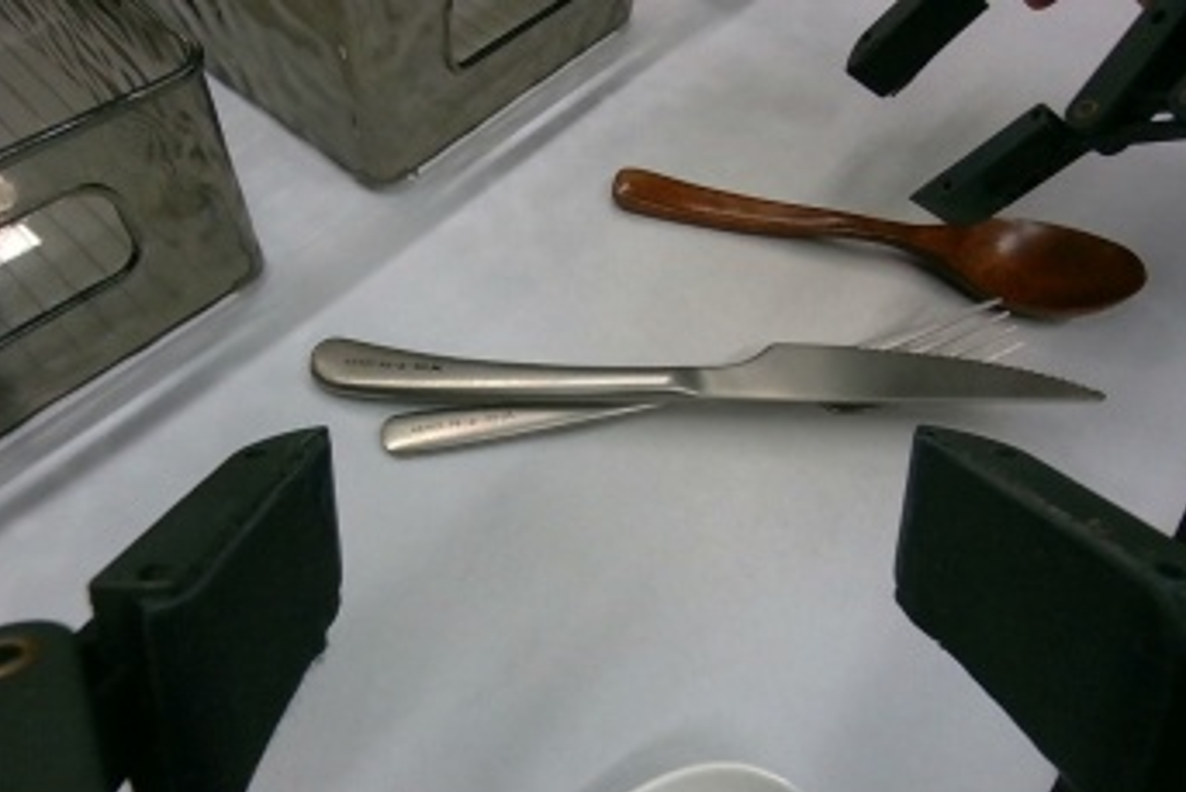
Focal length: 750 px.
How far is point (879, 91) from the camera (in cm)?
25.9
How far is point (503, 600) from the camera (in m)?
0.197
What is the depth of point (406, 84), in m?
0.234
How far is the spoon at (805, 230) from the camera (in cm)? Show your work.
Physical size ~ 17.8 cm
Endpoints: (618, 199), (1140, 286)
Apparent size = sqrt((1140 - 618)**2 + (286 - 199)**2) = 529 px
Distance from the camera = focal length * physical size / apparent size = 750 * 17.8 / 529 = 25.2 cm
